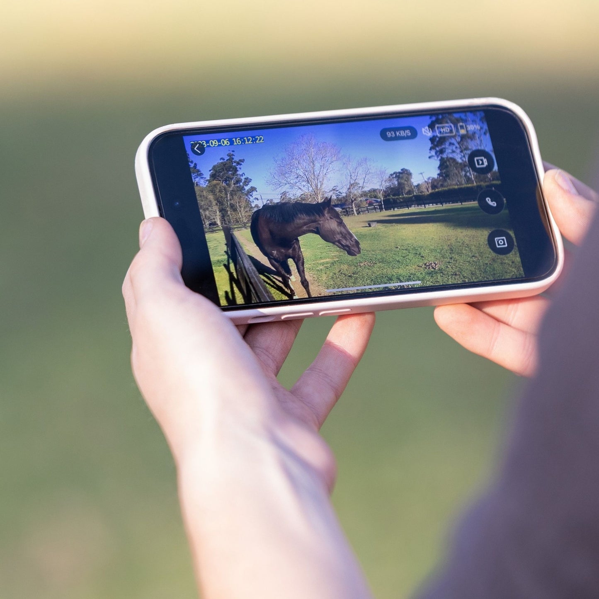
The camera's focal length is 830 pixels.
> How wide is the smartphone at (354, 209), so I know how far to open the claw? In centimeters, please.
7.1 centimeters
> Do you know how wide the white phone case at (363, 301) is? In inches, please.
2.9 inches
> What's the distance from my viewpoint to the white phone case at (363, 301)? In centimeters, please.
28.7 centimeters
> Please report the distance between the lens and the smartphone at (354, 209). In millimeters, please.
298 millimeters
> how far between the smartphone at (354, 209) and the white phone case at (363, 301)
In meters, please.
0.035 meters
